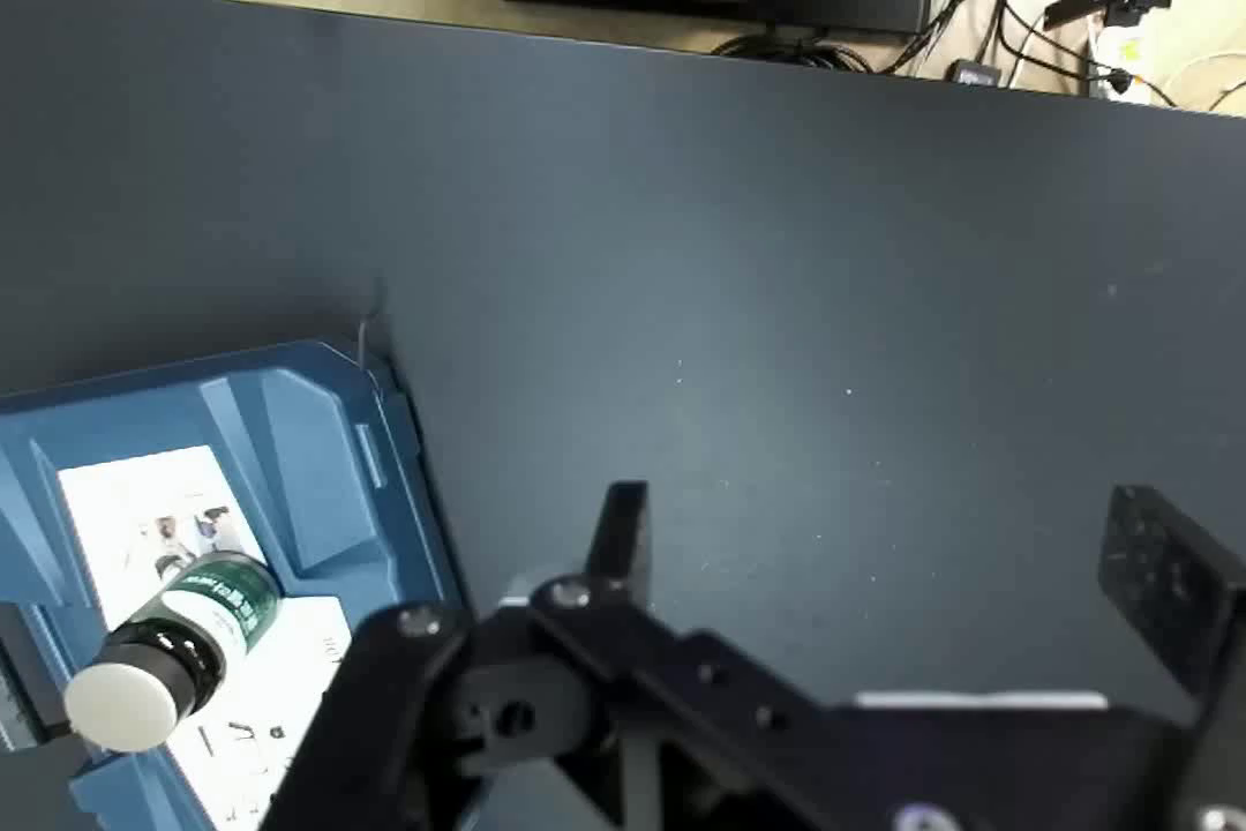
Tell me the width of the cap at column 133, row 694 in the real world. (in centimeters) 5.2 cm.
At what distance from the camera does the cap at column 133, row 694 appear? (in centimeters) 43.0 cm.
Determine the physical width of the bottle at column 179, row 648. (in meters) 0.060 m.
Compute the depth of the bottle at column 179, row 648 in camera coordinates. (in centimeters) 45.1 cm.
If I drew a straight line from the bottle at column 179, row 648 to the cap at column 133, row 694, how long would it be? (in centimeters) 2.9 cm.
